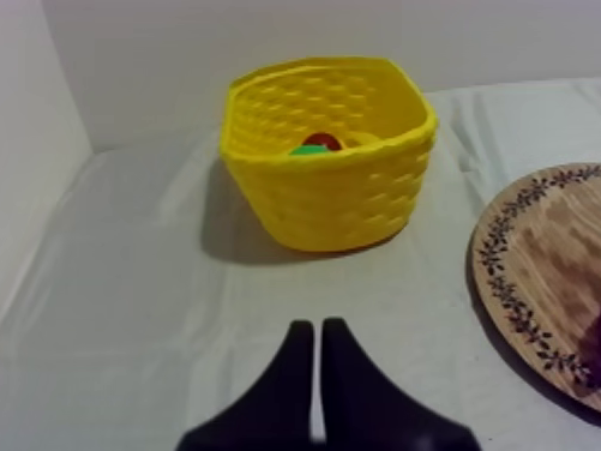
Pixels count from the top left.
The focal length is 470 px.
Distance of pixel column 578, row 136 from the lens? around 0.496 meters
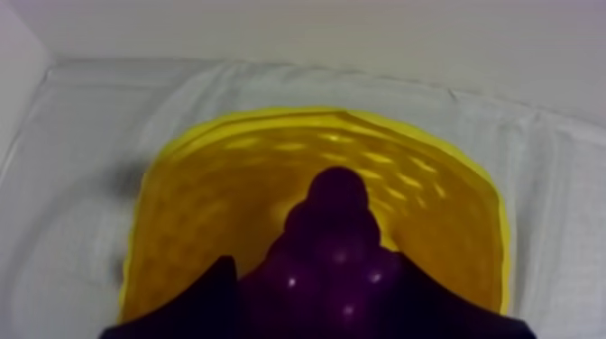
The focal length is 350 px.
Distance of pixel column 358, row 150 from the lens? around 0.196 meters
